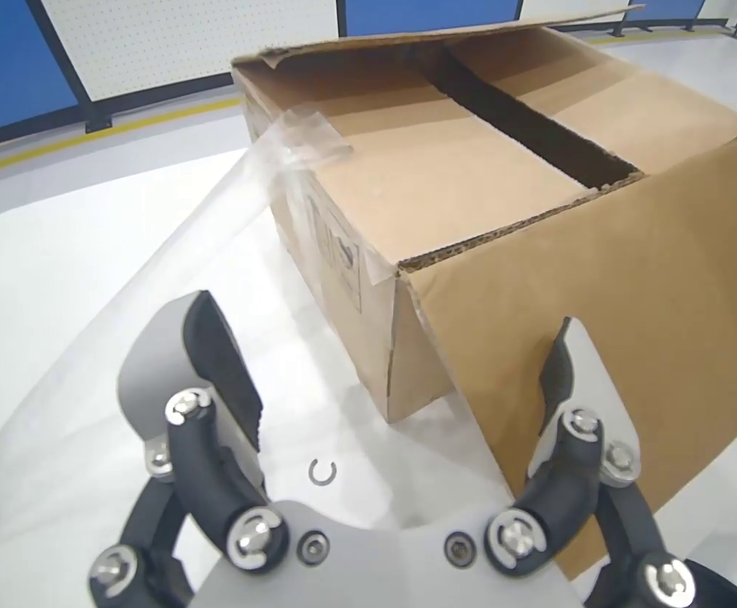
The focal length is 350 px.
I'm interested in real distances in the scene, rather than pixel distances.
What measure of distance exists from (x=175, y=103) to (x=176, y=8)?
491 mm

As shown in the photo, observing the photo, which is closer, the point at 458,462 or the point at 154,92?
the point at 458,462

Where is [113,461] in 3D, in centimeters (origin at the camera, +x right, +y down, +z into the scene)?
(-17.9, 11.1, 24.3)

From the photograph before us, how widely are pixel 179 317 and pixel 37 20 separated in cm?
247.6

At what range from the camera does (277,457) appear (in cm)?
24.2

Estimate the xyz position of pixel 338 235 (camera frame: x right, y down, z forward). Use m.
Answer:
(-0.014, -0.034, 0.173)

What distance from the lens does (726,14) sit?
11.400 ft

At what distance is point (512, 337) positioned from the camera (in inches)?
4.81

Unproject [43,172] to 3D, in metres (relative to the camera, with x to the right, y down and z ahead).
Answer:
(-1.607, -0.648, 1.690)

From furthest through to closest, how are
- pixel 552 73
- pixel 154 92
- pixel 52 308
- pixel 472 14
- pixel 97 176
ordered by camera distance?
pixel 472 14, pixel 154 92, pixel 97 176, pixel 52 308, pixel 552 73

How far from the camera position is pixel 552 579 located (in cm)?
5.2

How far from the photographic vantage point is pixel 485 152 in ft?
0.609

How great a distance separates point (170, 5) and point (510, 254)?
2.480m

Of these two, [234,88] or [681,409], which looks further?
[234,88]

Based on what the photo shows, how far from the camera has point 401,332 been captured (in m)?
0.160

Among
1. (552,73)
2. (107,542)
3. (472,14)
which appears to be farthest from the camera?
(472,14)

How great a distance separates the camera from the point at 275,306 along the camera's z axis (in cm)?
32.3

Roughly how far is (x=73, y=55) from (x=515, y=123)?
2429 mm

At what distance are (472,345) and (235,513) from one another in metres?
0.085

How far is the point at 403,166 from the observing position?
17.6 cm

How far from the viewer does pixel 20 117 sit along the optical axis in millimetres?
1762

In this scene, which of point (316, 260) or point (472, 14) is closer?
point (316, 260)
